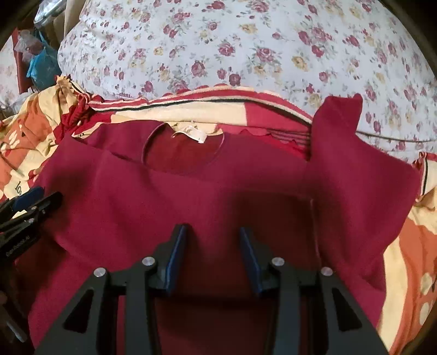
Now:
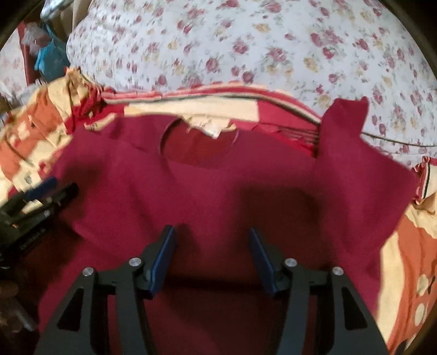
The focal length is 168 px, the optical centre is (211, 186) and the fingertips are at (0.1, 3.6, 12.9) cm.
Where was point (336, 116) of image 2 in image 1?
[328, 115]
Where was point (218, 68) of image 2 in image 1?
[204, 72]
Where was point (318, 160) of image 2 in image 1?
[311, 163]
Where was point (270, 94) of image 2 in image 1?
[258, 96]
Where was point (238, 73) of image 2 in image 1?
[224, 76]
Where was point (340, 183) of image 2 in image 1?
[338, 185]
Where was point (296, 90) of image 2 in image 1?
[285, 90]
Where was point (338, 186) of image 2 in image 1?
[335, 189]
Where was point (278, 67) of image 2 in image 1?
[266, 67]
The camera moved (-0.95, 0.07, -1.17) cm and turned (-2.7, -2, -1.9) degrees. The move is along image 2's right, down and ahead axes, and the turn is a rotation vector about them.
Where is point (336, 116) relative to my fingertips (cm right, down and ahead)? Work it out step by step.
In image 1: (328, 115)
Lens distortion: too large to triangulate
Estimated depth ≈ 14.9 cm
Right of the camera ≈ 15.3 cm
Down from the camera ≈ -8.5 cm
Offset = (right, down, depth) - fingertips = (15.3, -8.5, 14.9) - (0.1, 3.6, 12.9) = (15.2, -12.1, 2.0) cm
Between the fingers? no
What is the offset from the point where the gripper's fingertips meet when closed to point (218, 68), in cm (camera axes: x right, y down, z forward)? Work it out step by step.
In image 1: (204, 72)
Lens distortion: too large to triangulate
Estimated depth ≈ 23.5 cm
Right of the camera ≈ 1.2 cm
Down from the camera ≈ -20.1 cm
Offset = (right, down, depth) - fingertips = (1.2, -20.1, 23.5) - (0.1, 3.6, 12.9) = (1.1, -23.7, 10.6) cm
Between the fingers? no
